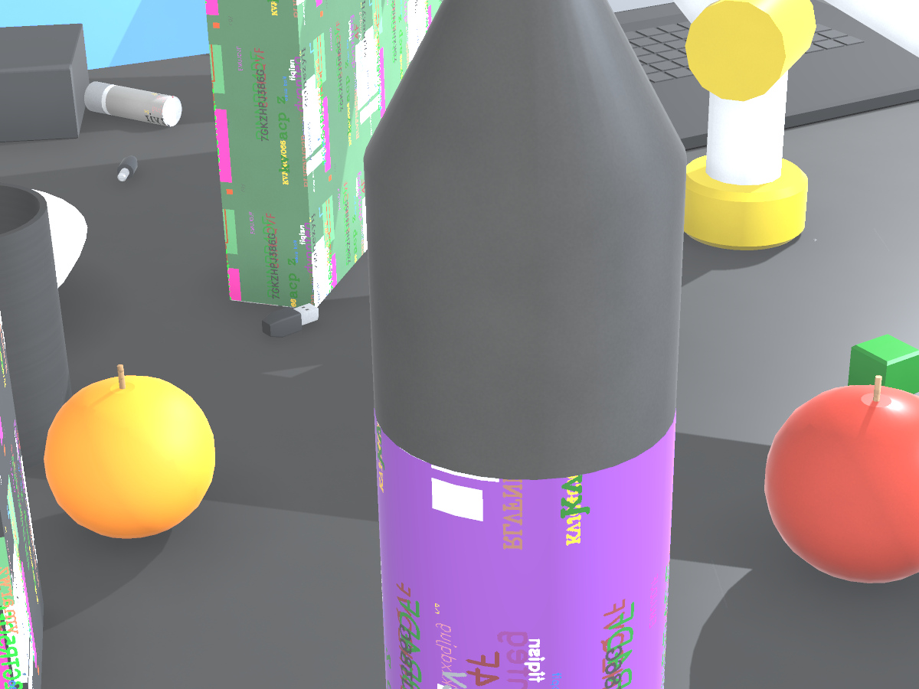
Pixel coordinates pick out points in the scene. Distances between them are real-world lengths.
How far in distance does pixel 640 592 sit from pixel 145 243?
0.58 meters

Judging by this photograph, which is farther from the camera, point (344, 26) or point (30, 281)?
point (344, 26)

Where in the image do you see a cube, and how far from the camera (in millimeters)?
[885, 364], 818 millimeters

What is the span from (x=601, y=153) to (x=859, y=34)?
0.94 meters

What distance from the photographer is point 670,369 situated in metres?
0.49

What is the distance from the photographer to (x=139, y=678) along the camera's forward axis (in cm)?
65.1

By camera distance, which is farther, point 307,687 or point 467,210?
point 307,687

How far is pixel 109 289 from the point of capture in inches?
37.86

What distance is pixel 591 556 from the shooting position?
0.49 m

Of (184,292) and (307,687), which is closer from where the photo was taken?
(307,687)

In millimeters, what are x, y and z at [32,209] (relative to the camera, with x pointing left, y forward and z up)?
(192, 789, 61)

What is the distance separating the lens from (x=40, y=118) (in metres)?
1.17

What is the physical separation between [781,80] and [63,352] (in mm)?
425

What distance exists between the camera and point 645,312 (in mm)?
466

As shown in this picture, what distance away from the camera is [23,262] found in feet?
2.47

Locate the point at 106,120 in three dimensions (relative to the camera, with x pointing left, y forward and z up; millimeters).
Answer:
(244, 1214, 155)

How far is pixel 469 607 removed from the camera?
0.50 metres

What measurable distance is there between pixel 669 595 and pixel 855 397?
0.349 ft
